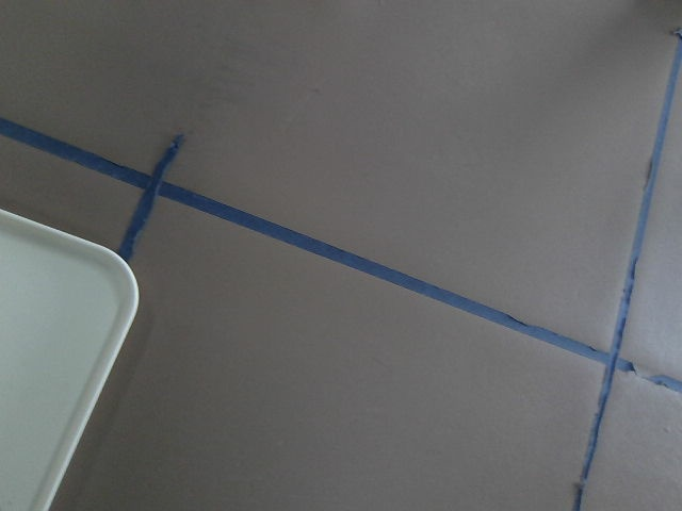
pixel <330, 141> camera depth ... 36.8 cm.
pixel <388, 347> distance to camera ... 36.9 cm.
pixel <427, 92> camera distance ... 39.6 cm.
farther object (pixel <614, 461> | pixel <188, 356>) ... Pixel <614, 461>.
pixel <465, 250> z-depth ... 39.6 cm.
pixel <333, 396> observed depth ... 35.4 cm.
